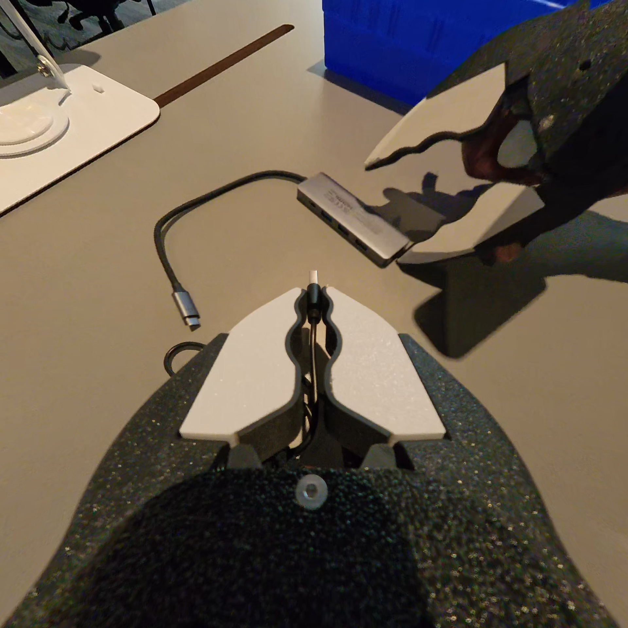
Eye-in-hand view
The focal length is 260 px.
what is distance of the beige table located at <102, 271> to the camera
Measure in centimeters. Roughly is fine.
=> 20 cm
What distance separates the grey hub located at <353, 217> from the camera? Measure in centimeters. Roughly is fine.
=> 23 cm
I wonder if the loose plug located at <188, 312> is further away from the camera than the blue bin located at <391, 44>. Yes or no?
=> No
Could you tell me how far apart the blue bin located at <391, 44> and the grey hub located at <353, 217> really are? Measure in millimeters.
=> 217 mm
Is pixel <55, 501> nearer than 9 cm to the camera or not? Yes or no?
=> No
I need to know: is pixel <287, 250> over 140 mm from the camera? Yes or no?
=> Yes
